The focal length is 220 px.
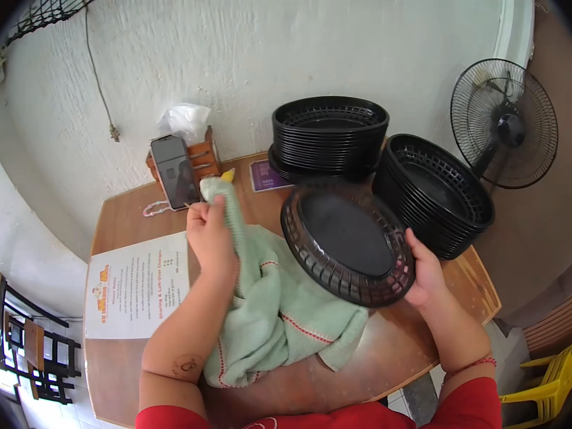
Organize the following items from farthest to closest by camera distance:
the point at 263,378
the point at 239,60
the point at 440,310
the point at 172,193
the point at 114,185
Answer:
the point at 114,185, the point at 172,193, the point at 239,60, the point at 263,378, the point at 440,310

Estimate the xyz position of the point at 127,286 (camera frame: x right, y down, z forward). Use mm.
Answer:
(-322, 143, 339)

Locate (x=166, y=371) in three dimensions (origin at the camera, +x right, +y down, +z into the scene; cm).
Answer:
(-15.1, 19.5, 19.1)

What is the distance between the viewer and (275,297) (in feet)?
0.90

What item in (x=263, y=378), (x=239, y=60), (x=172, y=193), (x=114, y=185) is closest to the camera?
(x=263, y=378)

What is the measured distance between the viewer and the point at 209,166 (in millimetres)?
452

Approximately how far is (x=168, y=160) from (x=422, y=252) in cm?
46.8

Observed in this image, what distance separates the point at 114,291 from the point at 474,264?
766mm

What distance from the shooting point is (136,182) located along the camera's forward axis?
503 millimetres

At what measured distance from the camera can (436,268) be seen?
0.23m

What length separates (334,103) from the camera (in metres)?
0.43

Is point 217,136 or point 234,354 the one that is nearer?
point 234,354

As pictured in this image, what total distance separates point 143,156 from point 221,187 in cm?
33.1

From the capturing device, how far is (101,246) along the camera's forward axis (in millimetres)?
387

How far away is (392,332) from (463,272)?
0.692ft

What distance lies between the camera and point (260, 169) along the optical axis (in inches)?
20.19

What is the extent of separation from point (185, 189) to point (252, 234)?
0.626 feet

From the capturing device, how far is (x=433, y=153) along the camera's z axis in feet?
1.11

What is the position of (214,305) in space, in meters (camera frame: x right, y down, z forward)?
(-0.088, 0.111, 0.242)

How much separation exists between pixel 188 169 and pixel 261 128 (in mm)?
209

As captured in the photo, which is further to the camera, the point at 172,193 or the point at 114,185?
the point at 114,185

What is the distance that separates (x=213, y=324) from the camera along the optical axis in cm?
24.2

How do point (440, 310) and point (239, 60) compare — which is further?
point (239, 60)
